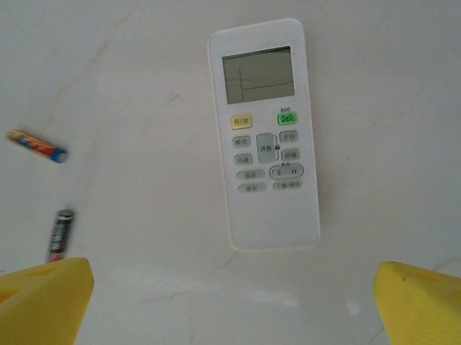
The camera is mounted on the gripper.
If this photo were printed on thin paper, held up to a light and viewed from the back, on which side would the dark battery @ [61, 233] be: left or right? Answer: right
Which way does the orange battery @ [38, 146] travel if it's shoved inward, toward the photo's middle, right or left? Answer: right
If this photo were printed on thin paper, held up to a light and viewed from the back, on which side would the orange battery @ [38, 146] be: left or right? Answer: right
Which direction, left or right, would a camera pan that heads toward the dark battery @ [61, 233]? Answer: left
